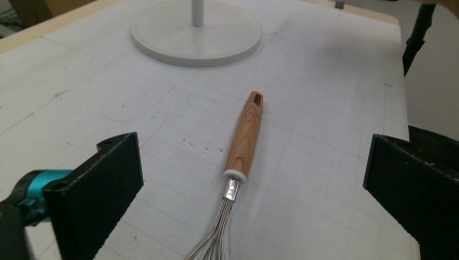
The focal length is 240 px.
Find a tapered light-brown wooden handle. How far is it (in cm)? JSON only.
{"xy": [238, 160], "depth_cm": 20.0}
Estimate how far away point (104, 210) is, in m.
0.07
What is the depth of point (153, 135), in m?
0.24
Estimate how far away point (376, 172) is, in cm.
8.4
